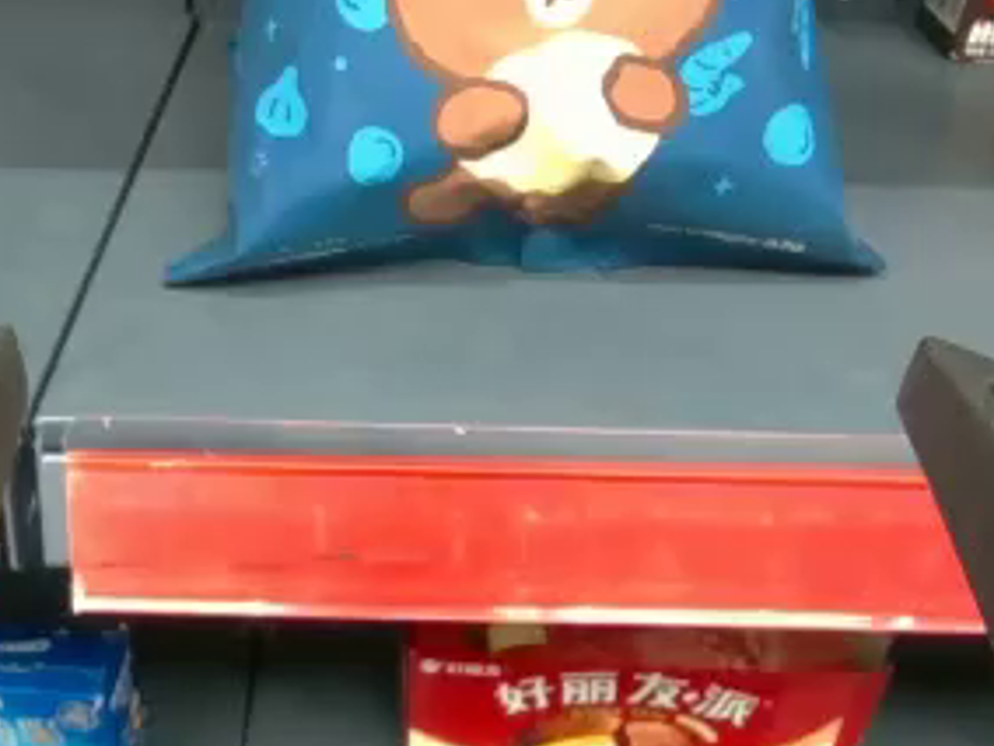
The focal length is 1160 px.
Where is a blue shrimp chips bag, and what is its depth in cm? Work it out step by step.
Position in the image: (530, 96)
Endpoints: (242, 29), (813, 20)
Apparent size = sqrt((813 - 242)^2 + (29 - 20)^2) = 571 px
True size: about 15.1 cm
Depth = focal length * true size / apparent size = 1160 * 15.1 / 571 = 30.7 cm
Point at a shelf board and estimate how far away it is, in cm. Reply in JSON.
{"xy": [313, 457], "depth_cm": 28.1}
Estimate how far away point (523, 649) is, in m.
0.59
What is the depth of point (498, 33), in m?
0.28
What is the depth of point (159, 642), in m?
0.71
